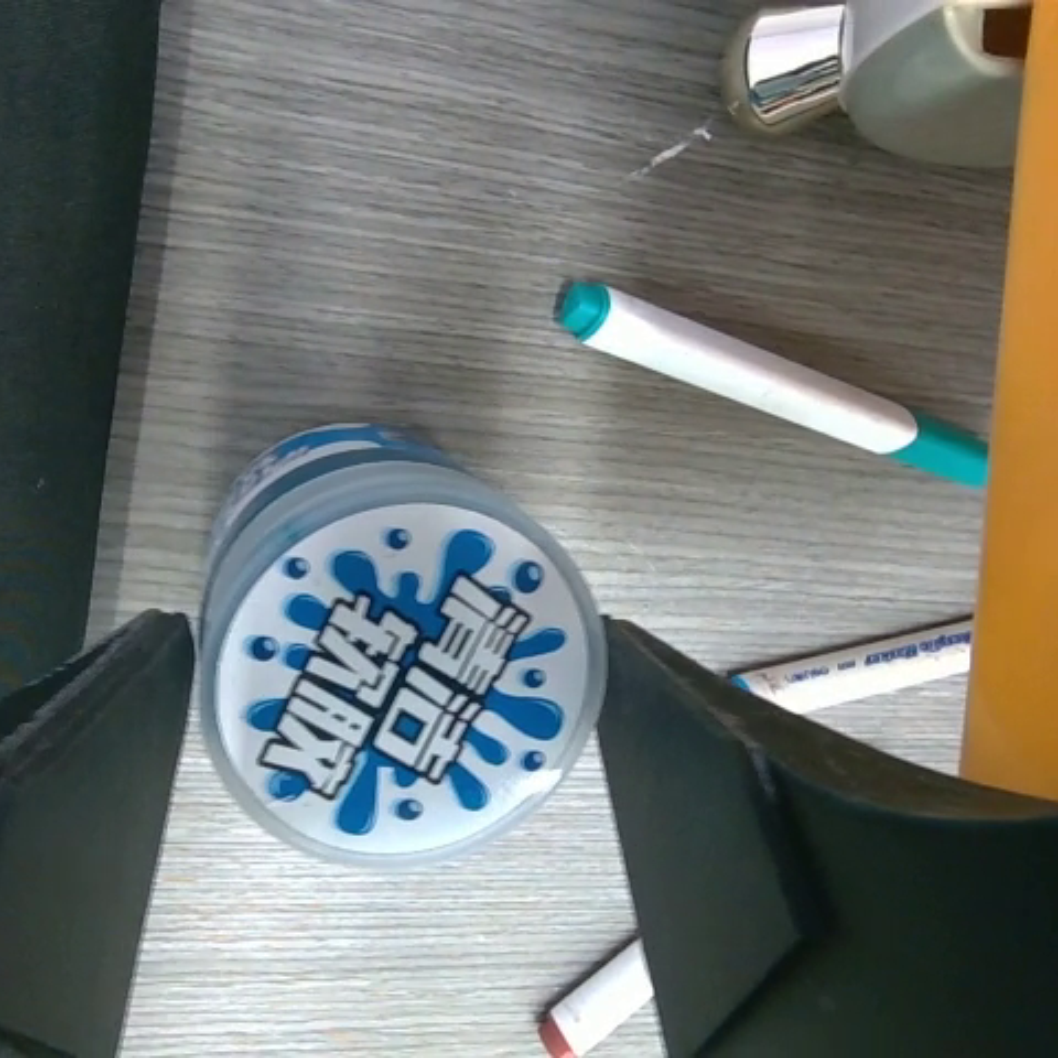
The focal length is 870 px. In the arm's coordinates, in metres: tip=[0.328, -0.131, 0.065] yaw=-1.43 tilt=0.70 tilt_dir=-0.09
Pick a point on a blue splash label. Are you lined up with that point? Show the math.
Blue splash label: at (402, 671)
Spot straight below the gripper: (388, 639)
Gap right in the picture ≈ -0.002 m
Gap up in the picture ≈ 0.004 m
Picture right, in the arm's axes = (cos(yaw), sin(yaw)) = (cos(-1.43), sin(-1.43)) = (0.140, -0.990)
Picture up, in the arm's axes = (-sin(yaw), cos(yaw)) = (0.990, 0.140)
Move = gap right * picture right + gap up * picture up = -0.002 * (0.140, -0.990) + 0.004 * (0.990, 0.140) = (0.004, 0.003) m
New position = tip + move = (0.328, -0.131) + (0.004, 0.003) = (0.332, -0.128) m
Length of the move = sqrt(0.004^2 + 0.003^2) = 0.005 m
Lined up (within 0.02 m)? 0.005 < 0.02, so yes
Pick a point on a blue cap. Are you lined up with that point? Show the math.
Blue cap: at (585, 303)
Spot straight below the gripper: (388, 639)
Gap right in the picture ≈ 0.051 m
Gap up in the picture ≈ 0.059 m
Picture right, in the arm's axes = (cos(yaw), sin(yaw)) = (cos(-1.43), sin(-1.43)) = (0.140, -0.990)
Picture up, in the arm's axes = (-sin(yaw), cos(yaw)) = (0.990, 0.140)
Move = gap right * picture right + gap up * picture up = 0.051 * (0.140, -0.990) + 0.059 * (0.990, 0.140) = (0.066, -0.042) m
New position = tip + move = (0.328, -0.131) + (0.066, -0.042) = (0.394, -0.173) m
Length of the move = sqrt(0.066^2 + (-0.042)^2) = 0.078 m
Lined up (within 0.02 m)? 0.078 >= 0.02, so no
